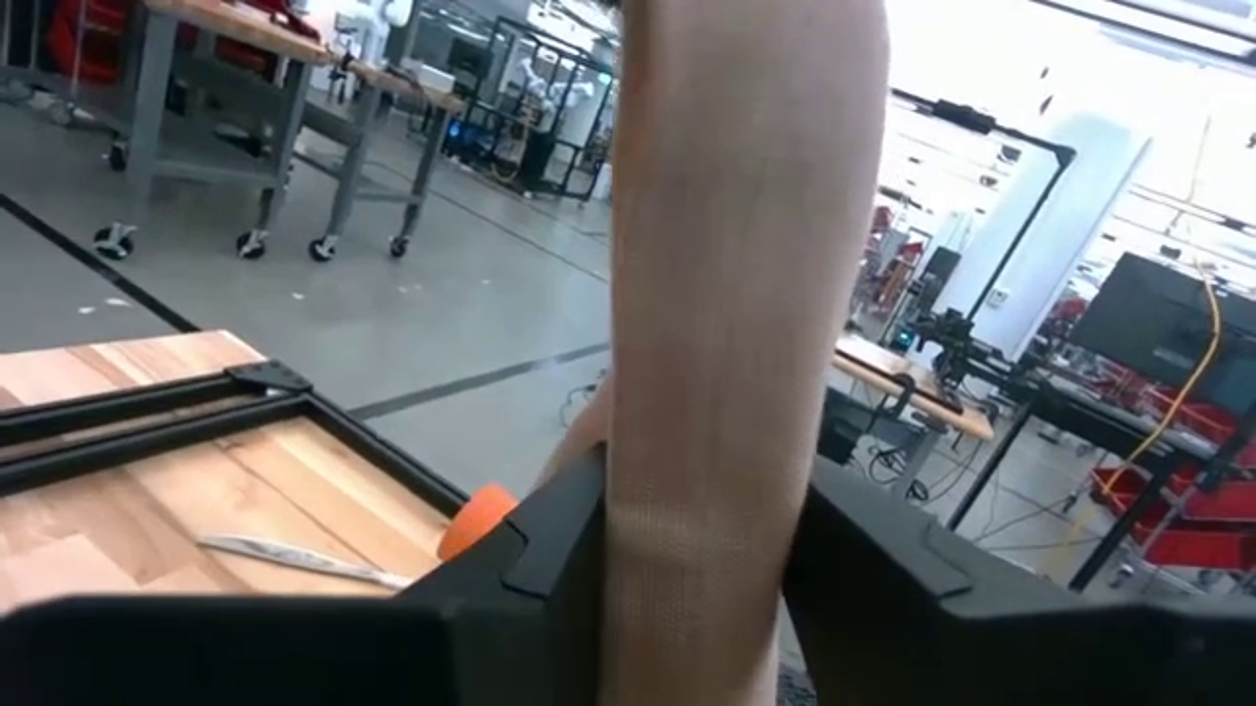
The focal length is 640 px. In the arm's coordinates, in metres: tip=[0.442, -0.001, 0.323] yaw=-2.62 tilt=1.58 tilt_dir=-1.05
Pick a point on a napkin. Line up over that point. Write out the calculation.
Napkin: at (717, 295)
Going straight down, the gripper lands: below the picture
Error right in the picture ~ -0.013 m
Error up in the picture ~ -0.029 m, ignoring height (the point only appears above the landing spot because of the viewpoint)
Picture right, in the arm's axes = (cos(yaw), sin(yaw)) = (cos(-2.62), sin(-2.62)) = (-0.867, -0.498)
Picture up, in the arm's axes = (-sin(yaw), cos(yaw)) = (0.498, -0.867)
Move = error right * picture right + error up * picture up = -0.013 * (-0.867, -0.498) + (-0.029) * (0.498, -0.867) = (-0.003, 0.032) m
New position = tip + move = (0.442, -0.001) + (-0.003, 0.032) = (0.439, 0.031) m
Distance to move = sqrt((-0.003)**2 + 0.032**2) = 0.032 m
Already lined up (within 0.02 m)? 0.032 >= 0.02, so no
